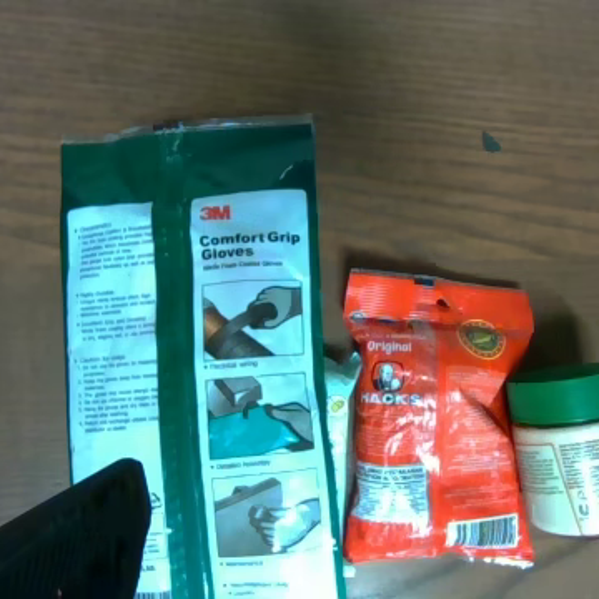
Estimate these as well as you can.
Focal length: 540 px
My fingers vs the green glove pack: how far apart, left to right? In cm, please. 8.6 cm to the left
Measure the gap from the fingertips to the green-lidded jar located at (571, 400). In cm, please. Roughly 21.6 cm
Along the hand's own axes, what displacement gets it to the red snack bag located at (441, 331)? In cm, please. 3.8 cm to the right / 7.6 cm down / 19.3 cm forward
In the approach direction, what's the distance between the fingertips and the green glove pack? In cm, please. Roughly 14.7 cm
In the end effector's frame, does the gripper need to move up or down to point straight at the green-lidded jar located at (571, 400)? Down
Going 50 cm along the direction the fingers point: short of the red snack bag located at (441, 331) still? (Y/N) N
